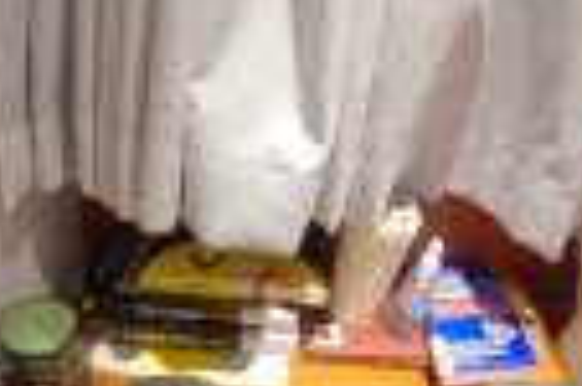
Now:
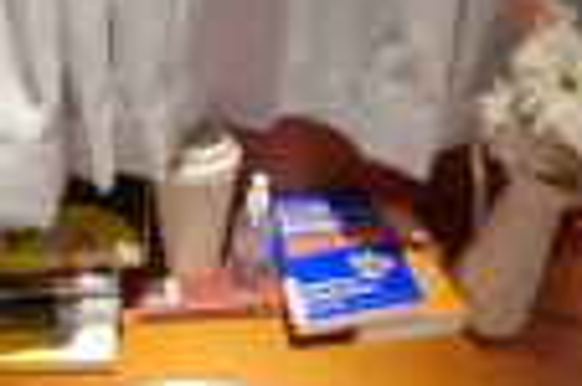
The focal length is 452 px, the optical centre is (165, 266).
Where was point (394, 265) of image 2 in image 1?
[516, 334]
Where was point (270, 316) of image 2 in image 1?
[413, 367]
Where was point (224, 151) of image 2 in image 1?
[411, 216]
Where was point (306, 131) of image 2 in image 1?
[456, 208]
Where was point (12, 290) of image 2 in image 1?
[197, 311]
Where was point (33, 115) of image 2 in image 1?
[311, 151]
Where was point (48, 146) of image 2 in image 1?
[318, 182]
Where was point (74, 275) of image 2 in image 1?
[261, 306]
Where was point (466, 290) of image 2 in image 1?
[564, 363]
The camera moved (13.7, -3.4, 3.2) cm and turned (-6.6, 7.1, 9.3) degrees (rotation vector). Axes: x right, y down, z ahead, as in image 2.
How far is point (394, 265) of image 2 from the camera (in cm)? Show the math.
In image 1: (516, 334)
Lens distortion: too large to triangulate
Depth: about 46.1 cm
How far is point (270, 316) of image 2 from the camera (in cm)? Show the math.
In image 1: (413, 367)
Lens distortion: too large to triangulate
Depth: about 49.7 cm
